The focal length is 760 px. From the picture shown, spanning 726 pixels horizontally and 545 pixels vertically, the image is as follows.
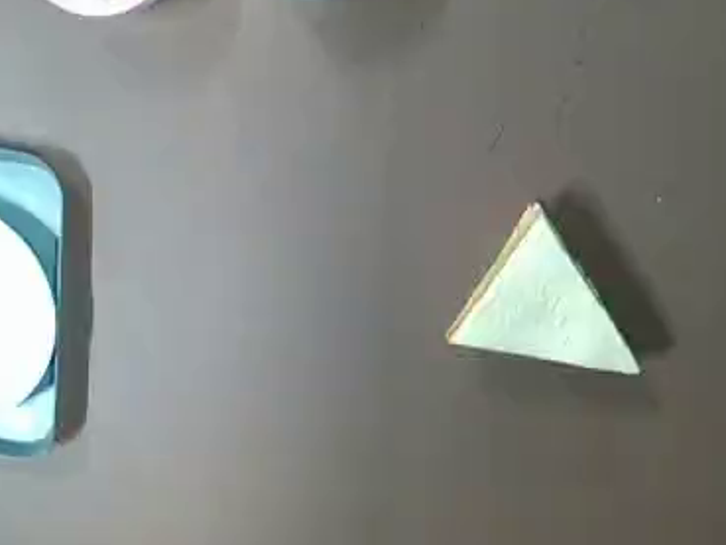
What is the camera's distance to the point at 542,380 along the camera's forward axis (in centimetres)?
59.8

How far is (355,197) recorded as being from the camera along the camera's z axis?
60.1 cm

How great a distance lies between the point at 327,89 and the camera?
593 mm

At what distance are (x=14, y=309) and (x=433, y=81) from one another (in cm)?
37.6

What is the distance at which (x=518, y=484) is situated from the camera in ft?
2.008

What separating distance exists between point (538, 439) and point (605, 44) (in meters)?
0.311

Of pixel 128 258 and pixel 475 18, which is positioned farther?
pixel 128 258

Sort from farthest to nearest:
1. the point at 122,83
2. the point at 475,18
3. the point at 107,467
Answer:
the point at 107,467
the point at 122,83
the point at 475,18

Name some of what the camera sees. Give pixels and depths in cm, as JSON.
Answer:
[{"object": "sandwich", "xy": [544, 305], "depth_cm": 54.4}]

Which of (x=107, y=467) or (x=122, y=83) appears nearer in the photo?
(x=122, y=83)

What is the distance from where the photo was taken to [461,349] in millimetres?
605

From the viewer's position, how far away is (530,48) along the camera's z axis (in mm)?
566

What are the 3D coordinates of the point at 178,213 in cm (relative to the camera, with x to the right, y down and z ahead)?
(-14.3, -4.5, 62.4)

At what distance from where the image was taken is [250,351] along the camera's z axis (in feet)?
2.068

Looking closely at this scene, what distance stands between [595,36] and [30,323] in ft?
1.609

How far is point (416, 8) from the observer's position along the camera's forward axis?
22.65 inches

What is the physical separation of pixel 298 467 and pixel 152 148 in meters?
0.279

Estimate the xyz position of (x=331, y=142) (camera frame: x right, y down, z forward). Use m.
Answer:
(-0.022, -0.098, 0.598)
